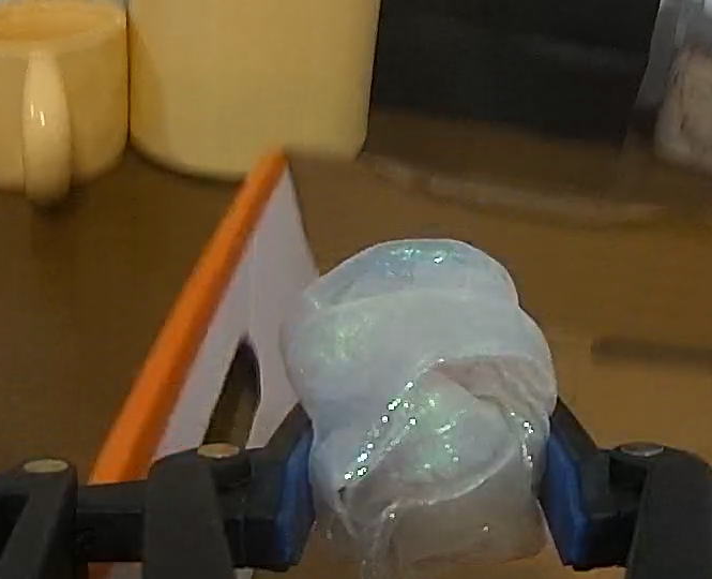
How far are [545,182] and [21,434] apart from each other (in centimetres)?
32.4

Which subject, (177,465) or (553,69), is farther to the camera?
(553,69)

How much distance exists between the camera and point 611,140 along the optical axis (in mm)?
508

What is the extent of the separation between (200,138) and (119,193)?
0.051m

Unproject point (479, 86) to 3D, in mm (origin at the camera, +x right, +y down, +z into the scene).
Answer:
(80, -133, 509)

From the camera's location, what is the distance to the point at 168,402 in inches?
7.07

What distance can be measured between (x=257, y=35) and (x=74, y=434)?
0.217 metres

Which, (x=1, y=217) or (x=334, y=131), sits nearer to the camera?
(x=1, y=217)

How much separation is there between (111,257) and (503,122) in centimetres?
28.4

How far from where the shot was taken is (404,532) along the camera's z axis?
12.2cm

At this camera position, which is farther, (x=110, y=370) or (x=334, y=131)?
(x=334, y=131)

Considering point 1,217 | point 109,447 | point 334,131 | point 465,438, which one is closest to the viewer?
point 465,438

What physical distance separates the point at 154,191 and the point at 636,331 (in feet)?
0.801

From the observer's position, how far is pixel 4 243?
34.9 cm

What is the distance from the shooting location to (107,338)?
30.5cm

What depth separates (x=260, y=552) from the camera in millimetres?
103

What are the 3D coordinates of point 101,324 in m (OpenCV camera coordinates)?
(-0.102, 0.015, 0.311)

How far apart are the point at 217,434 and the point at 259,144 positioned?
0.766 ft

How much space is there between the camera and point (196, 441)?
0.635ft

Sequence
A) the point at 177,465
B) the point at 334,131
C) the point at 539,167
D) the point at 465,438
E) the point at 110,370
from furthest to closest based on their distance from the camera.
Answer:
the point at 539,167 > the point at 334,131 > the point at 110,370 > the point at 465,438 > the point at 177,465

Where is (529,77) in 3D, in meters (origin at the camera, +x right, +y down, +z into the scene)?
(0.112, -0.137, 0.498)

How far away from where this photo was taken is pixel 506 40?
1.610 feet

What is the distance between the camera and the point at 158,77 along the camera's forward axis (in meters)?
0.400
